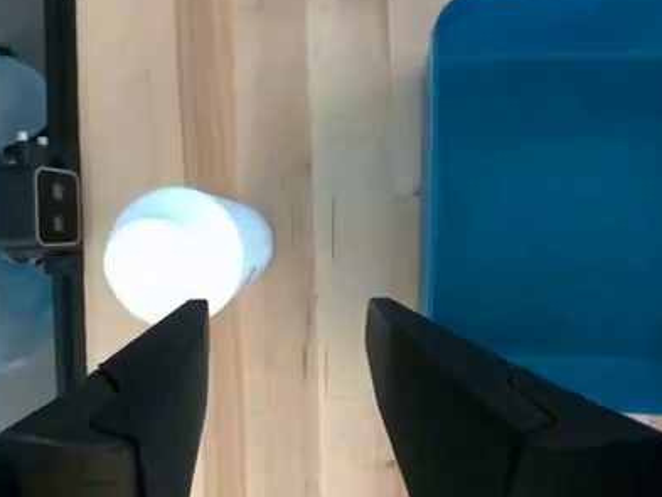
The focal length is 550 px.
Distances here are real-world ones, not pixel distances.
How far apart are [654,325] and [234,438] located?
0.783 feet

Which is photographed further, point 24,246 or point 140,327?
point 140,327

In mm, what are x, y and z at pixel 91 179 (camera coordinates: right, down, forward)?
(-145, -42, 314)

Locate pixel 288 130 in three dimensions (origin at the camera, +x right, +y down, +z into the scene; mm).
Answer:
(-25, -68, 316)

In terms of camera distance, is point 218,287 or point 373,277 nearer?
point 218,287

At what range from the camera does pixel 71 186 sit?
0.958ft

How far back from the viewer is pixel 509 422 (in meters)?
0.07

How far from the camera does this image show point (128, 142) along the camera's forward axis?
31.4 centimetres

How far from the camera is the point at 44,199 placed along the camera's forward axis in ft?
0.87

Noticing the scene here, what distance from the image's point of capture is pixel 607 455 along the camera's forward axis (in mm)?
51

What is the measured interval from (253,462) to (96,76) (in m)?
0.25

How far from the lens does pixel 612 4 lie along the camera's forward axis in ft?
0.87

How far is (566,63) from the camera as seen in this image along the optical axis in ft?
1.04

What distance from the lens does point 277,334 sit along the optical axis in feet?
1.05

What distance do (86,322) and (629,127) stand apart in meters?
0.33

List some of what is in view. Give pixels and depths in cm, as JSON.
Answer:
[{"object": "white bottle", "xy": [170, 255], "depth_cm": 16.2}]

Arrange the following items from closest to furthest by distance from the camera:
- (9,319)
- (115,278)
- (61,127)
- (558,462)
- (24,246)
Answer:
(558,462) < (115,278) < (24,246) < (61,127) < (9,319)

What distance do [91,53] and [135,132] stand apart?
0.06 meters
